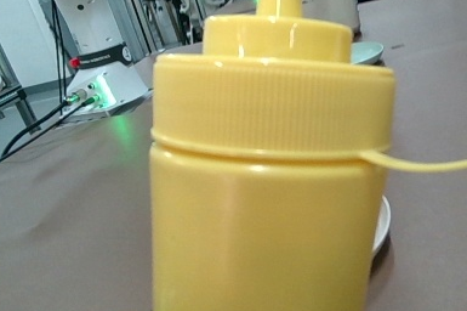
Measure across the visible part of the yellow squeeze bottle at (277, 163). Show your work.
Physical span ≈ 4.3 cm
Edges: (150, 157), (380, 168)
Span in pixels = √((380 − 150)² + (168 − 157)²) = 230 px
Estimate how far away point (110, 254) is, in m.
0.550
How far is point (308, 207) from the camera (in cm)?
8.1
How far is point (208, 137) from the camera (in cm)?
8.1
